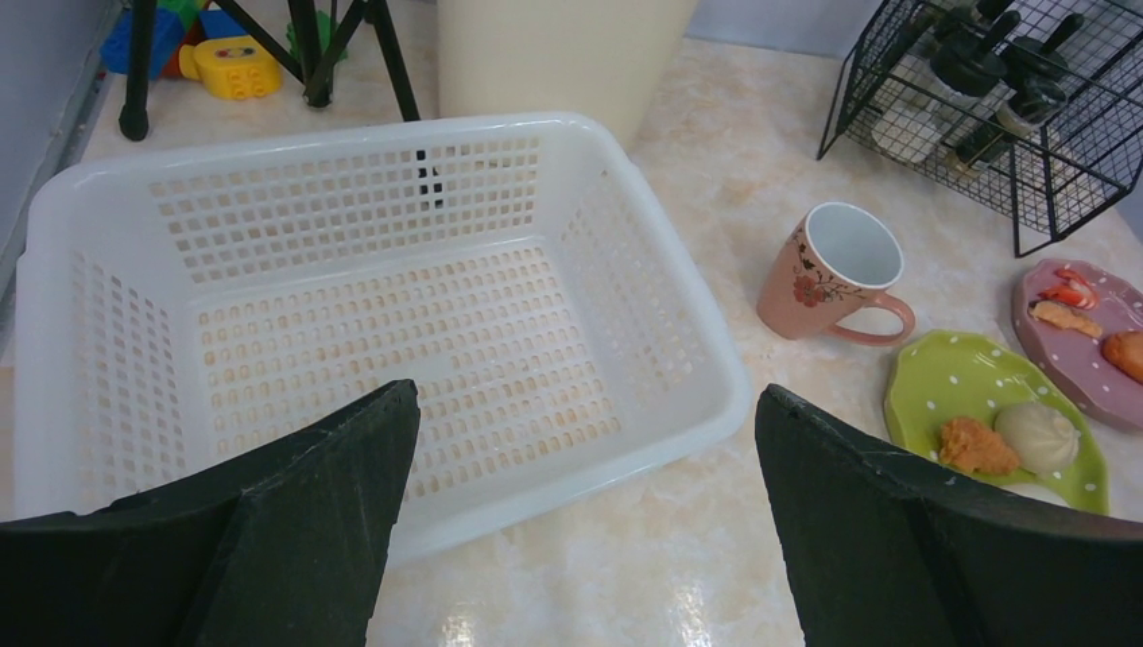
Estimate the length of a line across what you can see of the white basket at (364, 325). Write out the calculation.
Physical span ~ 35.4 cm
Edges: (15, 386), (718, 311)
Apparent span = sqrt((718 - 15)**2 + (386 - 311)**2) = 707 px
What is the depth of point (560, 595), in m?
0.36
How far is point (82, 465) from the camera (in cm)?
25.7
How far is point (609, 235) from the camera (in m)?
0.43
